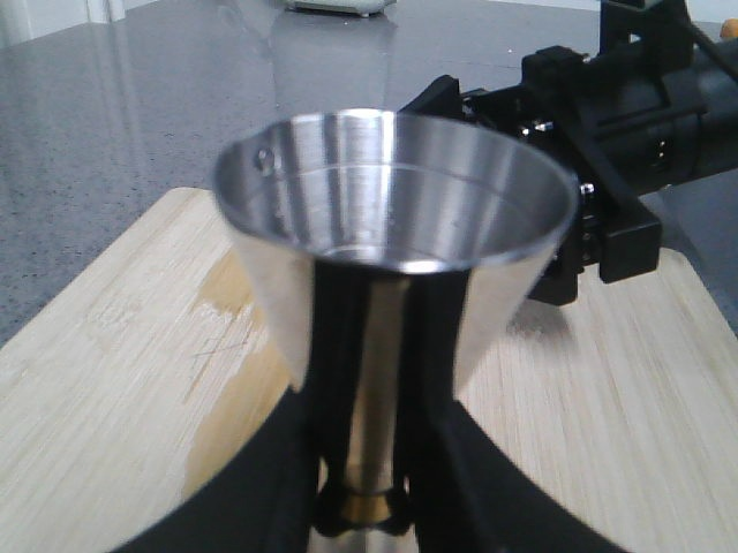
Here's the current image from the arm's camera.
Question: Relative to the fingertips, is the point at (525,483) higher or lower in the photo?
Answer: Lower.

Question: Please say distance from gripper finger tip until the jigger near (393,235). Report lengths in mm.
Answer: Approximately 38 mm.

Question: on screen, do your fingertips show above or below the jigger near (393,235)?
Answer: Below.

